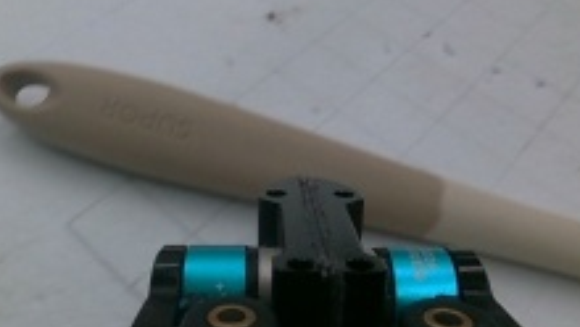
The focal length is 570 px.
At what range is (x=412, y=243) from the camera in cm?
13.6

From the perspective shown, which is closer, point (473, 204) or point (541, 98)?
point (473, 204)

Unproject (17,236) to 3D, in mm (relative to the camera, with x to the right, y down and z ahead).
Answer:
(-66, 18, 133)

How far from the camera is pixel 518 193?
160 mm

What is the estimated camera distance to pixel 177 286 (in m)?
0.079

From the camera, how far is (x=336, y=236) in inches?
3.22

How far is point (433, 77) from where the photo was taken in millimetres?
186

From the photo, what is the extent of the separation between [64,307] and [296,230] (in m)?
0.069

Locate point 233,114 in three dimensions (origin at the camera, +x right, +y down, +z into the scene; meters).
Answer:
(-0.014, -0.011, 0.137)

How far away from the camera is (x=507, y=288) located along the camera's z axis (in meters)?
0.140

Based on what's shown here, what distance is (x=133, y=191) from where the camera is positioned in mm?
145

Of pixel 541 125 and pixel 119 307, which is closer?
pixel 119 307

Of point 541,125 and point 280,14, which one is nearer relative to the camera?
point 541,125

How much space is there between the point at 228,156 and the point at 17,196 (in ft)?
0.184

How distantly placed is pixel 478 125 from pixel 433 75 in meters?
0.023

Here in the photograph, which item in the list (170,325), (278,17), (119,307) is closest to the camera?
(170,325)

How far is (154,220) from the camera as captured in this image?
14.1 centimetres

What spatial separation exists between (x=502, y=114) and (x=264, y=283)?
0.123m

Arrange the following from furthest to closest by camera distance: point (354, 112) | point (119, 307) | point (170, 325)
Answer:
point (354, 112)
point (119, 307)
point (170, 325)

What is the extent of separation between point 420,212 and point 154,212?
0.064m

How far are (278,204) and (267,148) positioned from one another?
0.043 m

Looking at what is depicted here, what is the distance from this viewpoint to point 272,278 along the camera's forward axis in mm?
76

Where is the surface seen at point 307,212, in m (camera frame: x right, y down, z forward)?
(0.002, 0.008, 0.087)
